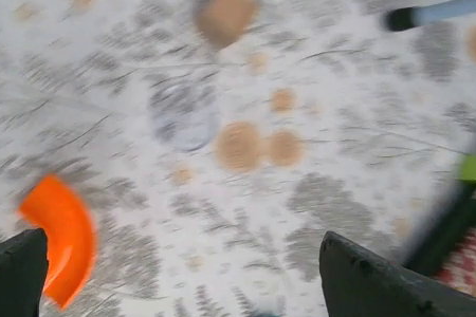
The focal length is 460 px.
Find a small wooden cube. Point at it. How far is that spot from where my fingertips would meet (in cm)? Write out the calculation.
Where the fingertips would meet: at (179, 239), depth ≈ 14.9 cm
Small wooden cube: at (225, 16), depth ≈ 31.7 cm
Ahead = object depth − fingertip depth = 31.7 − 14.9 = 16.8 cm
Right of the fingertips ≈ 3.0 cm
Down from the fingertips ≈ -13.5 cm
Straight-line distance = √(ahead² + right² + down²) = √(16.8² + 3.0² + (-13.5)²) = 21.8 cm
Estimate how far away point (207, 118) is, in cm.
34.4
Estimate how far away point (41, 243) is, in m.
0.142
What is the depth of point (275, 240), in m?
0.367
